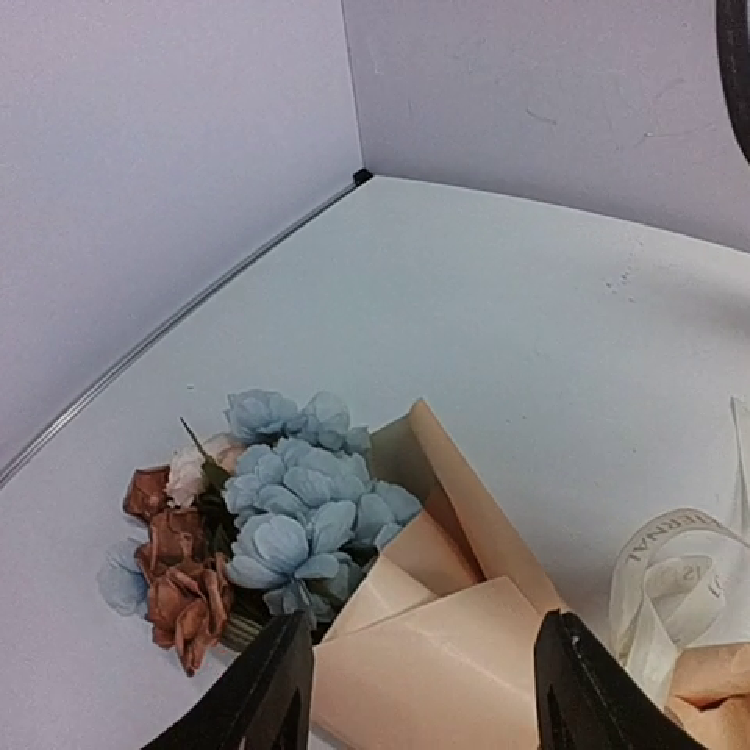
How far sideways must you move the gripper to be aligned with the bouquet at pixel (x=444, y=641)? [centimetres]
0.5 centimetres right
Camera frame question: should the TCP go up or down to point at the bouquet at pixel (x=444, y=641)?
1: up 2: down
2: down
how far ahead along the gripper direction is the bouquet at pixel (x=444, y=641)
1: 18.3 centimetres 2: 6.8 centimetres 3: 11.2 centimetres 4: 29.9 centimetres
2: 6.8 centimetres
